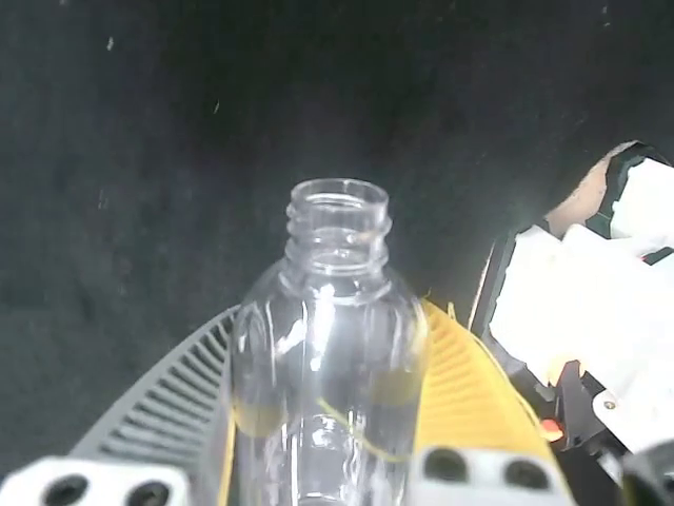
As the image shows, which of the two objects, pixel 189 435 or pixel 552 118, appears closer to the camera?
pixel 189 435

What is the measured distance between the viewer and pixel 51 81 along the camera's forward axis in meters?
0.129

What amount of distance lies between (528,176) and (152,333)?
0.481 ft

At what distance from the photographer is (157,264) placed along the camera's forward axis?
15.9 cm

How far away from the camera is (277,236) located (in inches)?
6.46

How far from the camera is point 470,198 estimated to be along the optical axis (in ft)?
0.576

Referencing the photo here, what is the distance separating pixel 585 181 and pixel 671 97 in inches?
1.68

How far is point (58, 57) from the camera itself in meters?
0.127

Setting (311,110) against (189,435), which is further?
(311,110)

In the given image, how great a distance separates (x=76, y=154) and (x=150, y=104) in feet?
0.084

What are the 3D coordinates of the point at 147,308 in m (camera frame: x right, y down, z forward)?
(-0.060, 0.021, 0.165)

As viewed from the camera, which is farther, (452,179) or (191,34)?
(452,179)

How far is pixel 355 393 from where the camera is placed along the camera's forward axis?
0.099 meters

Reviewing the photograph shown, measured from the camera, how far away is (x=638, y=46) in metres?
0.164

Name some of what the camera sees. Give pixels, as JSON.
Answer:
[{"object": "clear plastic bottle", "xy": [332, 358]}]

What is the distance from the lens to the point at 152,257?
0.516ft

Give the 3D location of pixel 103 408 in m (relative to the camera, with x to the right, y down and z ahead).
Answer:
(-0.082, 0.060, 0.179)

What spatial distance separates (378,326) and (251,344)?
1.11 inches
